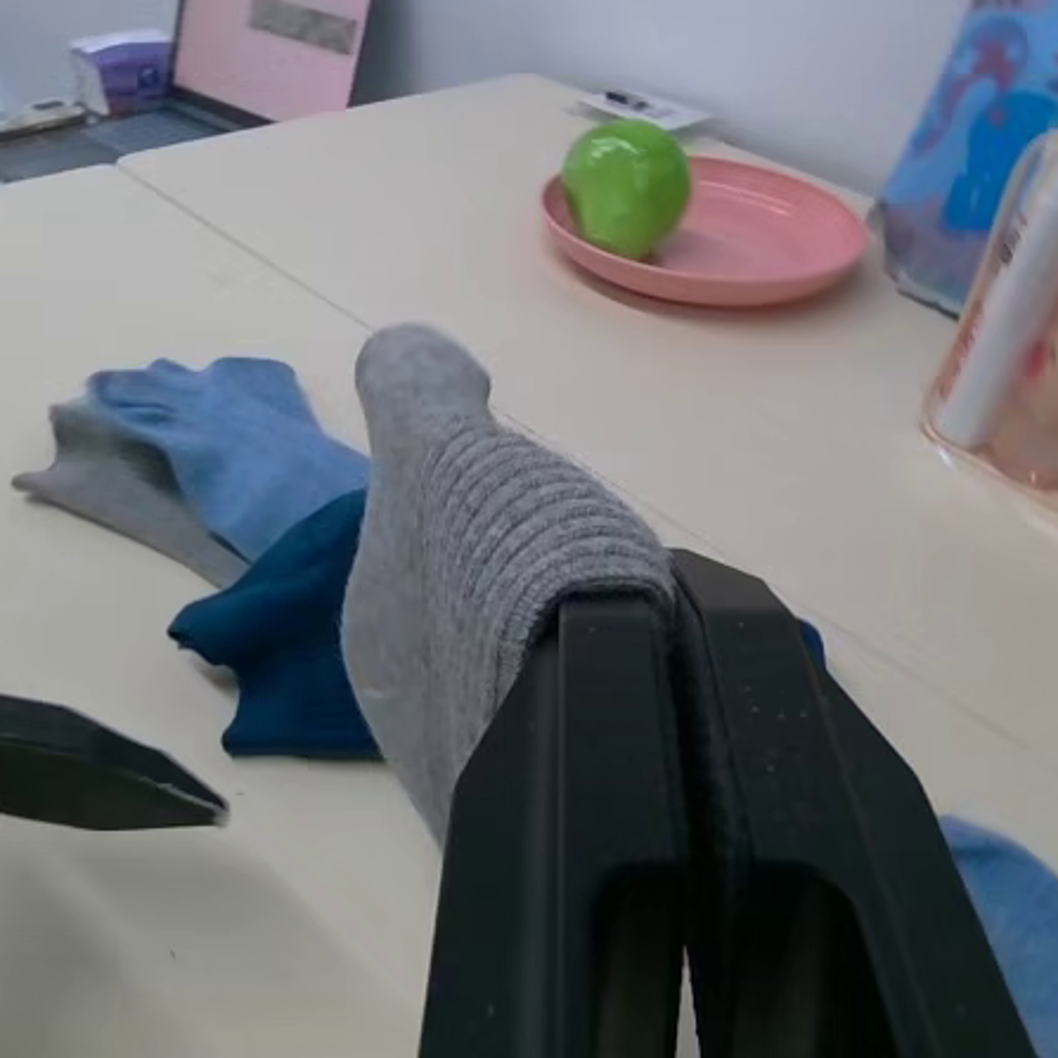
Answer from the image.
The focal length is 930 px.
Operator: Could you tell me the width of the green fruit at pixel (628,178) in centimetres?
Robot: My estimate is 7.4 cm.
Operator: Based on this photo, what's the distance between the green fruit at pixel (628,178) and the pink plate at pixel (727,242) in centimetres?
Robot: 9.2 cm or so.
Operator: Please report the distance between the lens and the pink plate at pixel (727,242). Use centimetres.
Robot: 57.2 cm.
